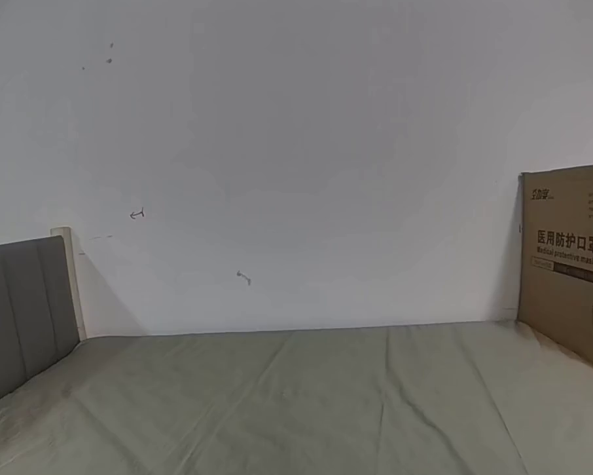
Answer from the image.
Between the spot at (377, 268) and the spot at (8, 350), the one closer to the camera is the spot at (8, 350).
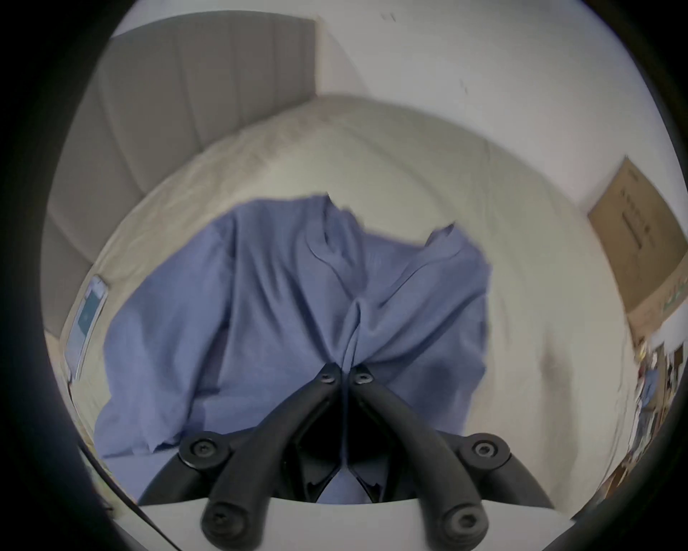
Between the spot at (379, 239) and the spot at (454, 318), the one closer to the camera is the spot at (454, 318).
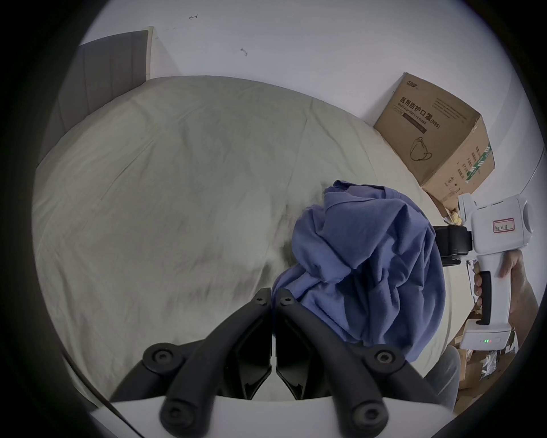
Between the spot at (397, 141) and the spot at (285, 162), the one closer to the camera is the spot at (285, 162).
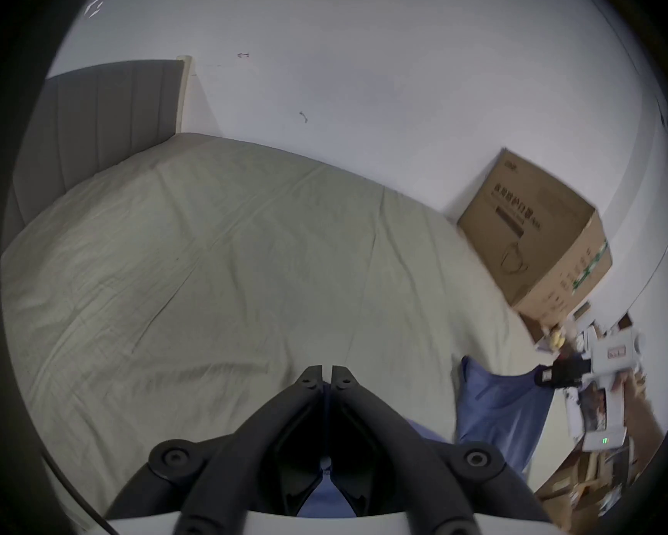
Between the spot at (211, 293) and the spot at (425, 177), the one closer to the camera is the spot at (211, 293).
